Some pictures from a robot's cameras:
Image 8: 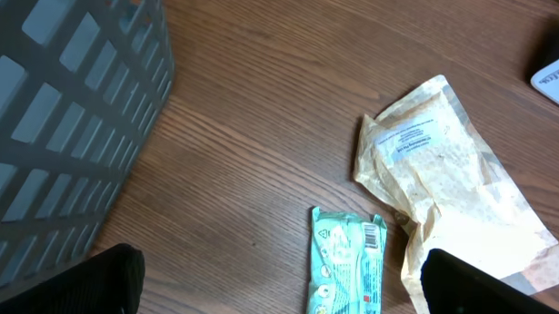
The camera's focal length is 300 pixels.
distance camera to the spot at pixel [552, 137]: 36.8cm.
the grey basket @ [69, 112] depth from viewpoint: 14.9cm.
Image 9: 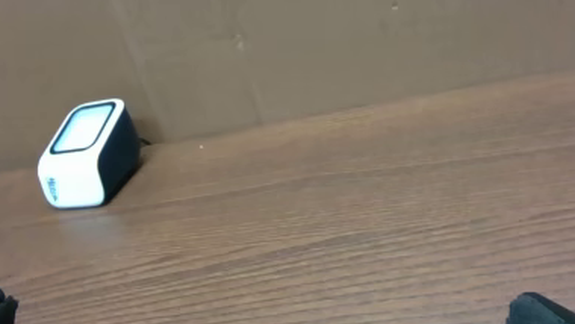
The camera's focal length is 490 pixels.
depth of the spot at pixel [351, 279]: 36.6cm.
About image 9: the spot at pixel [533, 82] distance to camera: 56.4cm.
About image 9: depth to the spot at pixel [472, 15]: 55.4cm.
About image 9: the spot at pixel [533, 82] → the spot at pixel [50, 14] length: 60.7cm.
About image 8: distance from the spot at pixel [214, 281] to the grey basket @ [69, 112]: 21.2cm.
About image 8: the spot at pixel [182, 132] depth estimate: 31.9cm.
